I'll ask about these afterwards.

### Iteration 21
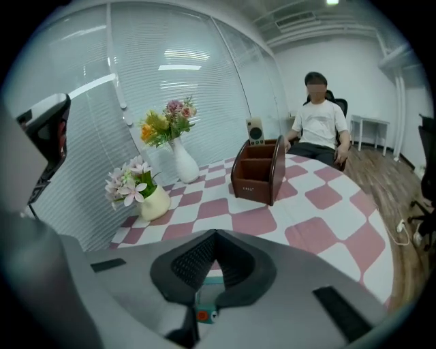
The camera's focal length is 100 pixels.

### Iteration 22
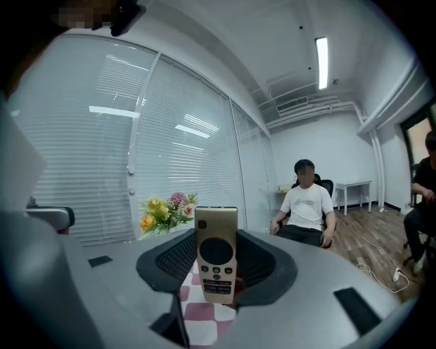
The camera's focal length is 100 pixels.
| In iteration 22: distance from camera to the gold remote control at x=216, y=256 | 4 inches |
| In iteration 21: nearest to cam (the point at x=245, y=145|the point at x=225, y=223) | the point at x=225, y=223 |
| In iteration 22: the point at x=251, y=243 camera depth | 3 inches |
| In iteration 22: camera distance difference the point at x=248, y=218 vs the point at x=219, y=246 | 45 inches |
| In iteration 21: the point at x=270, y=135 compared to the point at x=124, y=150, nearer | the point at x=124, y=150 |
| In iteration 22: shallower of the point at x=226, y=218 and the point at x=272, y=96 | the point at x=226, y=218 |
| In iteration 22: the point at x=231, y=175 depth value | 43 inches |
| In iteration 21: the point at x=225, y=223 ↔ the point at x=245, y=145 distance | 8 inches |
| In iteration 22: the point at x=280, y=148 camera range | 109 inches |
